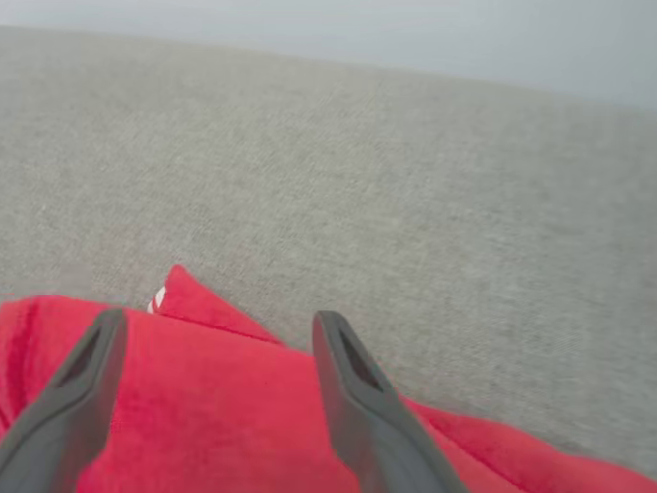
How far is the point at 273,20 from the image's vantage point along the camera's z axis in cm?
52.0

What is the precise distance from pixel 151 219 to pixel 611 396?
0.205 metres

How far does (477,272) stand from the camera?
0.221 m

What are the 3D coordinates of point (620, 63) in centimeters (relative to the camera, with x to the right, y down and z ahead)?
(24.6, -15.7, 46.5)

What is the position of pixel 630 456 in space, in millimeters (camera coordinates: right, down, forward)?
(97, 69, 179)

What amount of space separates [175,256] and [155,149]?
0.085 meters

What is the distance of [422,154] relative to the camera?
0.268 metres

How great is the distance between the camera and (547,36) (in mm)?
463

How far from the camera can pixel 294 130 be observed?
28.1 centimetres

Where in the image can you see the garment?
(225, 433)

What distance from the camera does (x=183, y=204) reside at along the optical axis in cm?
24.3

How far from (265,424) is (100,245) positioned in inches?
5.12

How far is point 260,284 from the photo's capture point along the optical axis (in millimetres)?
214

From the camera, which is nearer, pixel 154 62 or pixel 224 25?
pixel 154 62

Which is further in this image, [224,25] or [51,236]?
[224,25]

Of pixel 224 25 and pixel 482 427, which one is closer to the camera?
pixel 482 427

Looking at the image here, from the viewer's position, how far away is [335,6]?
0.491 metres

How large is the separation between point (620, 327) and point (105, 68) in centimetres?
34.9
